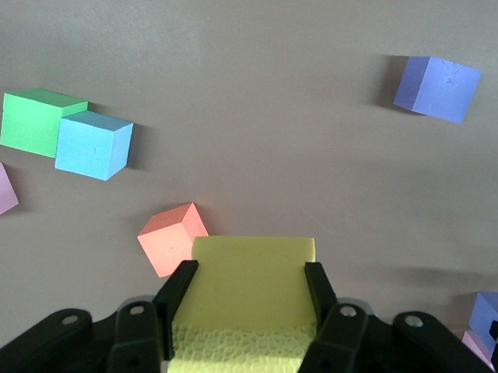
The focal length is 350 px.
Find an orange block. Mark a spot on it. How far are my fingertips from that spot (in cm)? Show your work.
Where the fingertips would meet: at (250, 291), depth ≈ 16.4 cm
Orange block: at (171, 239), depth ≈ 42.3 cm
Forward = object depth - fingertip depth = 42.3 - 16.4 = 25.9 cm
Right of the fingertips ≈ -11.2 cm
Down from the fingertips ≈ 3.5 cm
Straight-line distance = √(forward² + right² + down²) = √(25.9² + (-11.2)² + 3.5²) = 28.4 cm
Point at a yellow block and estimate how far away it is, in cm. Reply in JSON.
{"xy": [253, 285], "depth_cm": 14.0}
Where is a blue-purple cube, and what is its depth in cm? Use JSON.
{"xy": [436, 88], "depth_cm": 38.0}
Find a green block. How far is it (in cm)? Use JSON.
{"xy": [36, 120], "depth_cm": 38.3}
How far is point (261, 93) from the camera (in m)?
0.438
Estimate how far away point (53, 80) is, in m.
0.429
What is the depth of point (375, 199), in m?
0.480
